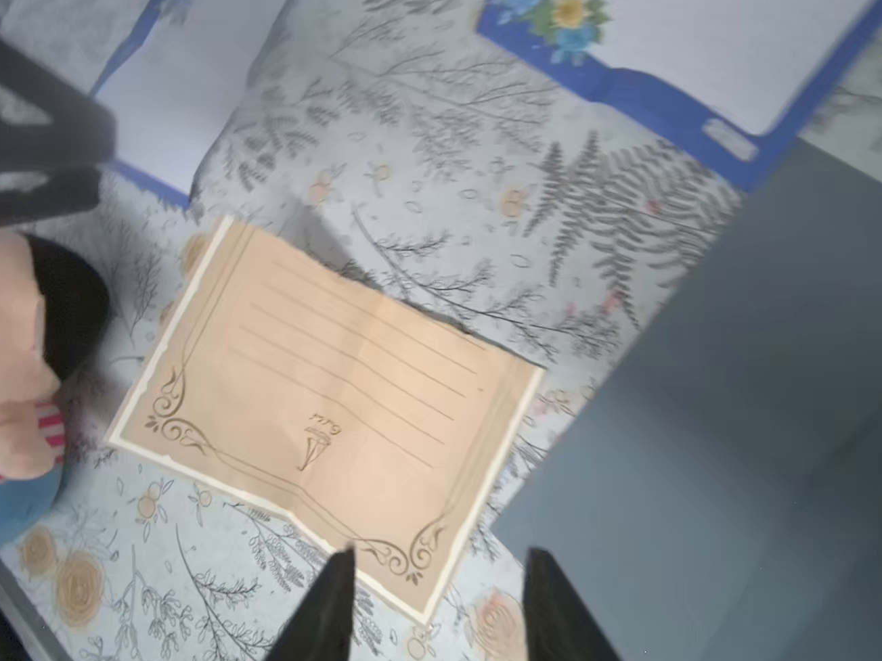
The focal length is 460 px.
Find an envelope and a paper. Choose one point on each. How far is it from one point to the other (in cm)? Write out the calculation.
Envelope: pixel (850, 440), depth ≈ 18.4 cm
Paper: pixel (337, 404), depth ≈ 25.1 cm
Offset in the image plane ≈ 22.3 cm
Depth offset = 25.1 - 18.4 = 6.7 cm
Distance = √(offset in the image plane² + depth offset²) = √(22.3² + 6.7²) = 23.3 cm
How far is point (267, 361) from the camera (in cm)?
24.4
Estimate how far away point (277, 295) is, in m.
0.242
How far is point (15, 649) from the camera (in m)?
0.279
